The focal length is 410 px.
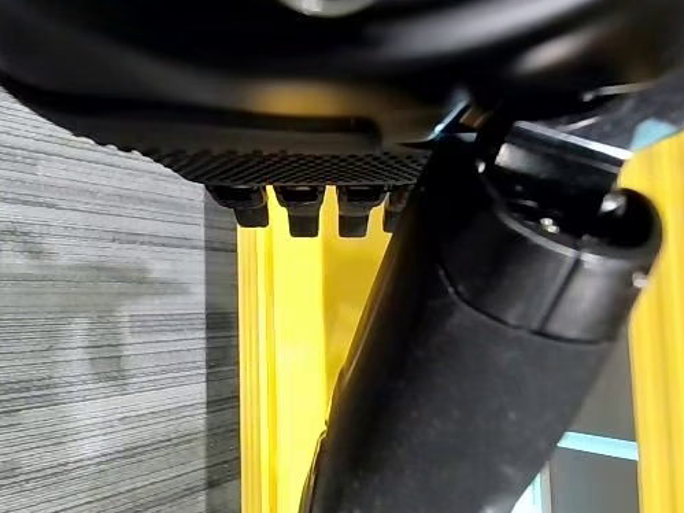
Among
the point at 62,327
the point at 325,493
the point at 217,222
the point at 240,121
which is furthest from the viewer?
the point at 217,222

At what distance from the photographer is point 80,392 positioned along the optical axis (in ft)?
1.740

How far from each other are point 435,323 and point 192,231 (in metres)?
0.616

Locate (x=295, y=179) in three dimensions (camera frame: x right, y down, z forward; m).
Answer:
(-0.010, -0.017, 0.094)

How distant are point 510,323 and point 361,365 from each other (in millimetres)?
31

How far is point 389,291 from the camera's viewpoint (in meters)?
0.077

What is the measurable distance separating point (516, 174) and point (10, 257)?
0.605 meters

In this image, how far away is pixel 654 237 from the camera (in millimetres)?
65

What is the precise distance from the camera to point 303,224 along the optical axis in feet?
0.521

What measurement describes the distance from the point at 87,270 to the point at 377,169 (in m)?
0.575

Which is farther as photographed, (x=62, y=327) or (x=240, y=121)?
(x=62, y=327)

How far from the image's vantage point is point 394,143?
68 mm

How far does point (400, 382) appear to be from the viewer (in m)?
0.077

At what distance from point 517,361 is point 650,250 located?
0.087 ft

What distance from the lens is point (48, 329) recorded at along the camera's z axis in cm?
51.6

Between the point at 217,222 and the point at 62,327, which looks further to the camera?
the point at 217,222

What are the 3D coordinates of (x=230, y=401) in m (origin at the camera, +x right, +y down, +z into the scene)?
(-0.174, 0.228, 0.653)

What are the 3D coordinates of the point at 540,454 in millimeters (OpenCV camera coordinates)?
(37, 37, 78)

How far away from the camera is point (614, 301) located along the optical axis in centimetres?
6.5

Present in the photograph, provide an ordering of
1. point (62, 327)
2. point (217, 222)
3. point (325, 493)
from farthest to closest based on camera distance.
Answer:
point (217, 222) → point (62, 327) → point (325, 493)

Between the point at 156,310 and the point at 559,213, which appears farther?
the point at 156,310

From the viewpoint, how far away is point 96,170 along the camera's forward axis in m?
0.561

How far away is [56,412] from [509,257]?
622 mm
